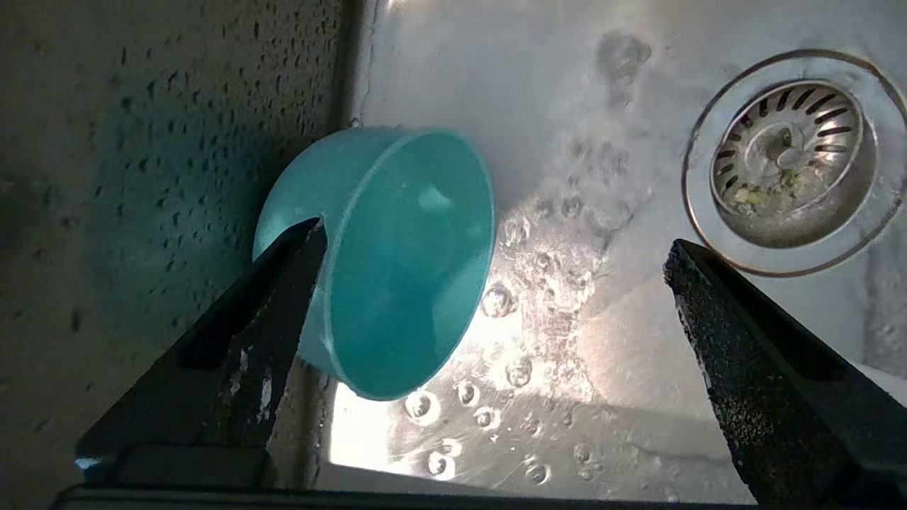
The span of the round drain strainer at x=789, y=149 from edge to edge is 2.9 inches.
